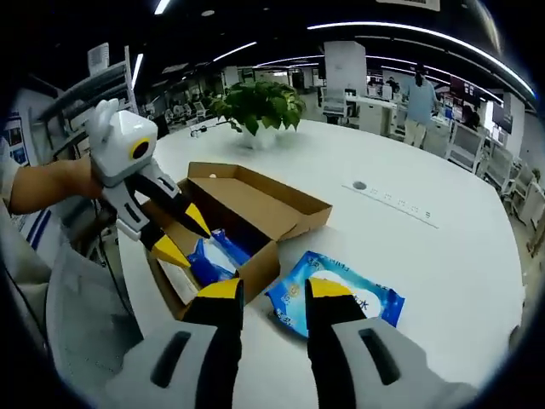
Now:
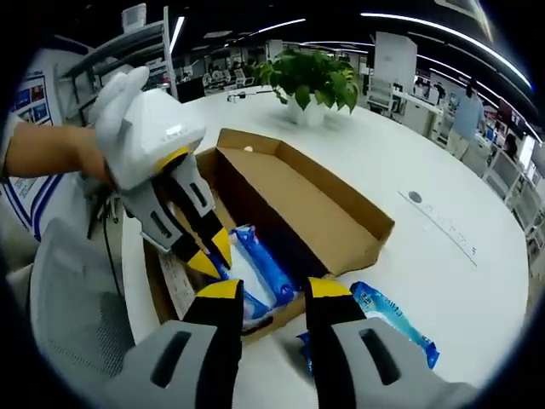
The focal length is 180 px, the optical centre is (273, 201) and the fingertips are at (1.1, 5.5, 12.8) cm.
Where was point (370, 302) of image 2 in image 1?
[319, 264]
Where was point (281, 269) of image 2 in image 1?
[245, 252]
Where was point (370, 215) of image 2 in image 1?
[308, 204]
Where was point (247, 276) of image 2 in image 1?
[221, 261]
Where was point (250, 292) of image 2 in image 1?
[225, 269]
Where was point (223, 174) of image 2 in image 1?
[197, 197]
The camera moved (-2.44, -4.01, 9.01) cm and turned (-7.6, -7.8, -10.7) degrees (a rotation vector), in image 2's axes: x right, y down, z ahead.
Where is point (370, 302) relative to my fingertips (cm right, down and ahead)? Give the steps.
Match in image 1: (319, 264)
Lens distortion: too large to triangulate
Estimated depth ~ 15.8 cm
Right of the camera ~ 11.0 cm
Down from the camera ~ 11.4 cm
From the fingertips = (right, down, depth) - fingertips = (11.0, 11.4, 15.8) - (1.1, 5.5, 12.8) = (9.9, 5.9, 3.0) cm
Between the fingers? no
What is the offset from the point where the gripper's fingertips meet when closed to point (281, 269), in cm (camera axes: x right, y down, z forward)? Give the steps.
Match in image 1: (245, 252)
Lens distortion: small
Without the rotation = (245, 252) rotated by (7.6, 7.8, 10.7) degrees = (264, 223)
Shift in y = 223 - 269 = -46 px
Pixels from centre = 223 - 201 = 22 px
Depth = (focal length * move down - pixels from centre * move ahead) / shift = (180 * (-4.01) - 22 * 9.01) / (-46) = (-721.8 - 198.22) / (-46) = -920.02 / (-46) = 20.0 cm
Right of the camera ~ 1.0 cm
Down from the camera ~ 7.9 cm
From the fingertips = (right, down, depth) - fingertips = (1.0, 7.9, 20.0) - (1.1, 5.5, 12.8) = (-0.1, 2.4, 7.2) cm
Between the fingers? no
